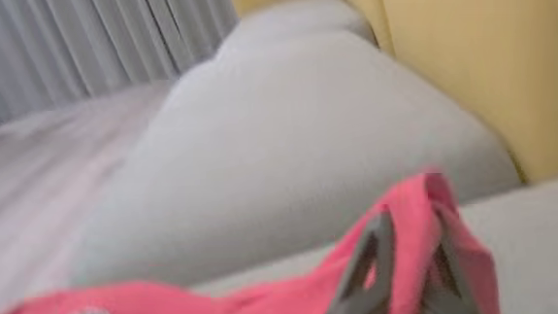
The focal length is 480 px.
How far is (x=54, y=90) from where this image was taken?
375.6cm

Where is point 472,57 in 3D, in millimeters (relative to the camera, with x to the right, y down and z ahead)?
(281, -149, 673)

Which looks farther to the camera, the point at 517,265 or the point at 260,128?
the point at 260,128

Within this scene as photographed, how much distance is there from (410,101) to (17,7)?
351.6cm

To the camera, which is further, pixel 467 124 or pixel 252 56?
pixel 252 56

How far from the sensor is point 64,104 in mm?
3780

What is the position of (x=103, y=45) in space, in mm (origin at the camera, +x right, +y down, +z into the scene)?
(-1148, -747, 3645)

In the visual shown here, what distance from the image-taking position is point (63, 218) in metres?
1.723

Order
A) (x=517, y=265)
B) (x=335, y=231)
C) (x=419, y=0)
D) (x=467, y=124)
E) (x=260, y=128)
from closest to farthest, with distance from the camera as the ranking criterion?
1. (x=517, y=265)
2. (x=335, y=231)
3. (x=467, y=124)
4. (x=260, y=128)
5. (x=419, y=0)

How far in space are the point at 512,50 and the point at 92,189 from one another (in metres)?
1.683

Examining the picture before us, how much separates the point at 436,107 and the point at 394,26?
75.7cm

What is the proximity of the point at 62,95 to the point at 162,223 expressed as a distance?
3482 millimetres

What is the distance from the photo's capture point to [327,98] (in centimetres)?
76.9

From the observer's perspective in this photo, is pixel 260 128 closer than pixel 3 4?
Yes

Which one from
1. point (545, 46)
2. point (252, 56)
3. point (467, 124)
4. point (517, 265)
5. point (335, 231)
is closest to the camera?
point (517, 265)

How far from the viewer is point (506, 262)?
0.285 metres

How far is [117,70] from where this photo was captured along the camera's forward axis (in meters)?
3.699

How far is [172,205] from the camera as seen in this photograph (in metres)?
0.608

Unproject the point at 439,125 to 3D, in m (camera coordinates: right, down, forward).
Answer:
(0.206, -0.042, 0.601)

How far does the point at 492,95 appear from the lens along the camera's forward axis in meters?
0.611

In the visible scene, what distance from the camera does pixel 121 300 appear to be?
0.308 metres

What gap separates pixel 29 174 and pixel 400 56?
5.710 ft

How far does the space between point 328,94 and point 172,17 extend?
9.834 ft
